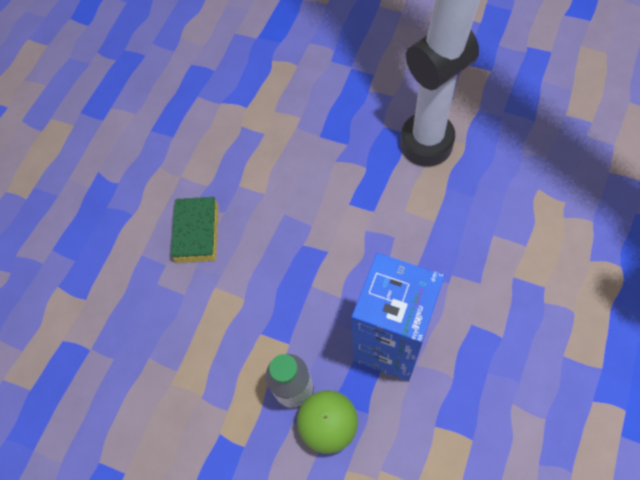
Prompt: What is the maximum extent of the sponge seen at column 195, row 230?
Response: 0.093 meters

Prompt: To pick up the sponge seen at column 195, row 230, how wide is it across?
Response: 0.062 meters

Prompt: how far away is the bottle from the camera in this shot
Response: 0.674 meters

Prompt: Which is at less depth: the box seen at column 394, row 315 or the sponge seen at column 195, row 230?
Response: the box

